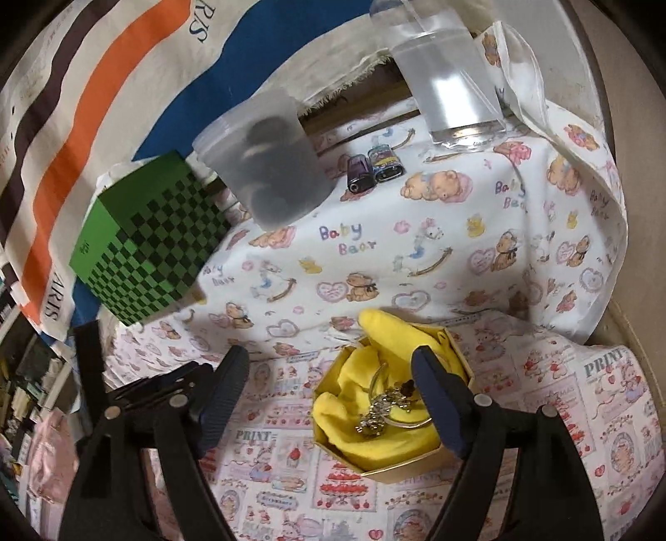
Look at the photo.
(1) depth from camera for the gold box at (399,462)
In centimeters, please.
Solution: Roughly 12.3 cm.
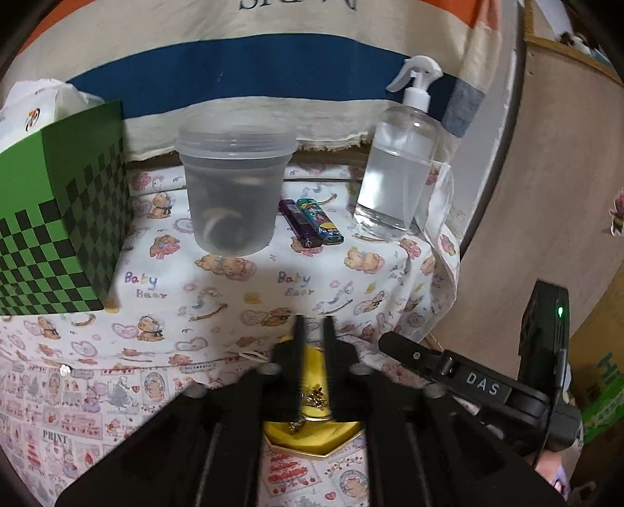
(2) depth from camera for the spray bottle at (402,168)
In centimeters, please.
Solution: Roughly 23.6 cm.
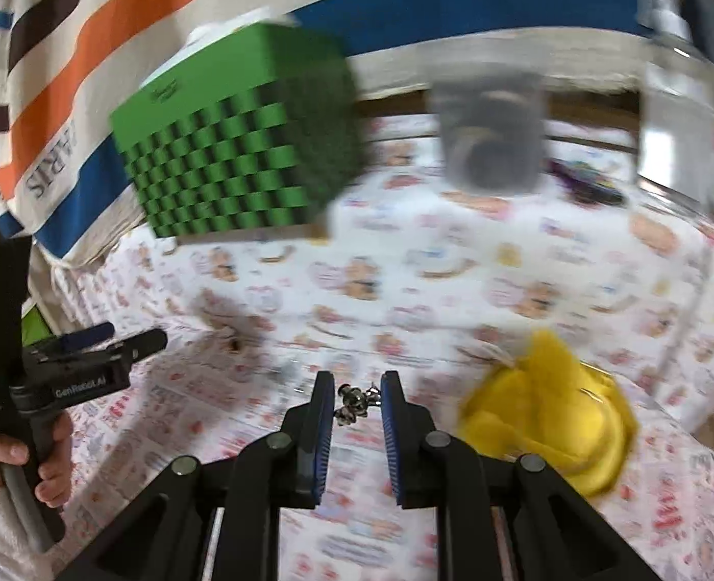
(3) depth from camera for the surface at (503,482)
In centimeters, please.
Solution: Roughly 6.1 cm.
